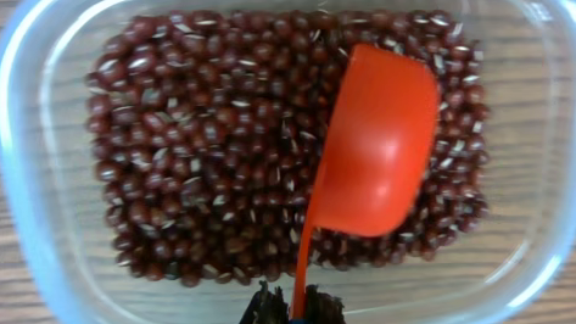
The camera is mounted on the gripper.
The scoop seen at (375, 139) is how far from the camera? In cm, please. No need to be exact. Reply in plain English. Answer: From where the picture was taken, the scoop seen at (375, 139) is about 11 centimeters away.
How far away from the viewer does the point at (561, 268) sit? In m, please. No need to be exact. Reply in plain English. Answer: Measured from the camera, the point at (561, 268) is 0.21 meters away.
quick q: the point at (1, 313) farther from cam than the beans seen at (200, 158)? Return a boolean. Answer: true
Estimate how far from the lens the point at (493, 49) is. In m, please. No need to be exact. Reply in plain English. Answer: The point at (493, 49) lies at roughly 0.18 meters from the camera.
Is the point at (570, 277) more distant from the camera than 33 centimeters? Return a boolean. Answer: false
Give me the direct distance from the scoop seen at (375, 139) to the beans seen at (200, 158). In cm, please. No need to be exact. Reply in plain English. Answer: A string stretched from the scoop seen at (375, 139) to the beans seen at (200, 158) would measure 6 centimeters.
